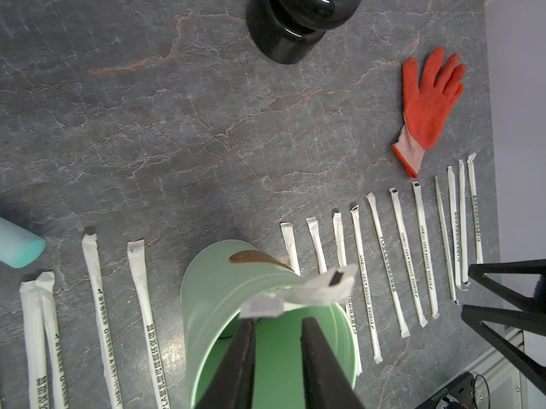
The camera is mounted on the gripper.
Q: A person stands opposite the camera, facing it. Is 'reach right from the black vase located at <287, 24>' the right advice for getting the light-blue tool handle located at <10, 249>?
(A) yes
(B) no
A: A
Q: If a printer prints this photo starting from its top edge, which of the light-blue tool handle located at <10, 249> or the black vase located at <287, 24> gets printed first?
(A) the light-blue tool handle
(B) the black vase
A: B
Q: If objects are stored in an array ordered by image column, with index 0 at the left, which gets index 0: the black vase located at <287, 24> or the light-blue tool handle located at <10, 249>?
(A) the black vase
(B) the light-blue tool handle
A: B
